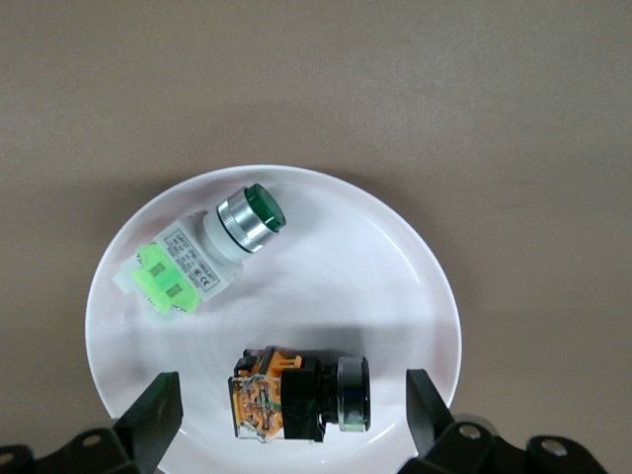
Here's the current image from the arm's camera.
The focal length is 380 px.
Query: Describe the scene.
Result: A round white plate sits on a plain brownish surface with two push-button-style switches on it. One has a green cap, a silver ring and a white and bright green body, while the other is black and orange with a silver ring. Two black gripper fingers reach in from the bottom of the view.
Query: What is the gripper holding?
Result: Nothing, it looks empty.
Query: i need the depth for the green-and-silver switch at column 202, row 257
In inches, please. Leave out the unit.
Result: 6.5
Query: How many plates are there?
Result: There is one plate.
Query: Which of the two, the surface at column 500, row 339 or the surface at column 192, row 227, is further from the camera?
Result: surface at column 500, row 339
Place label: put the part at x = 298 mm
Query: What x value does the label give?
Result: 298 mm
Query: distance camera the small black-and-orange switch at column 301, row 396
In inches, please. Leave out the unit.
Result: 7.0
